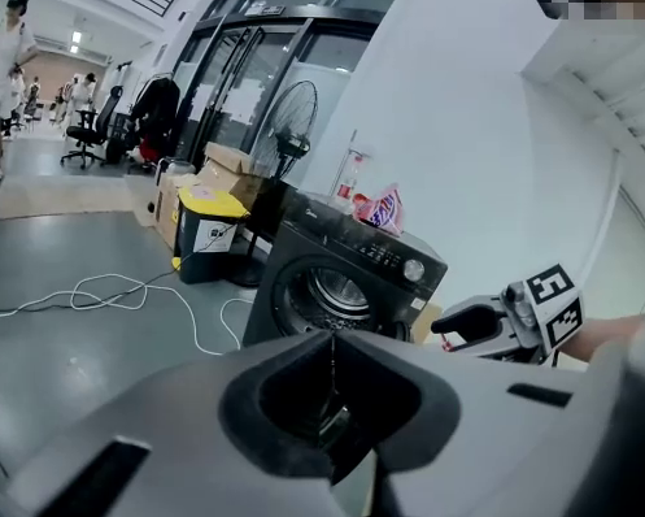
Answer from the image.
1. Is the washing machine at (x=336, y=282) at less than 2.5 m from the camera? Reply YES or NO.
YES
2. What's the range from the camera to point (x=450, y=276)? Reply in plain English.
Relative to the camera, point (x=450, y=276) sits at a depth of 1.226 m.
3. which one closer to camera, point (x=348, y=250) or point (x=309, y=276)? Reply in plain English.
Of point (x=348, y=250) and point (x=309, y=276), the camera is closer to point (x=348, y=250).
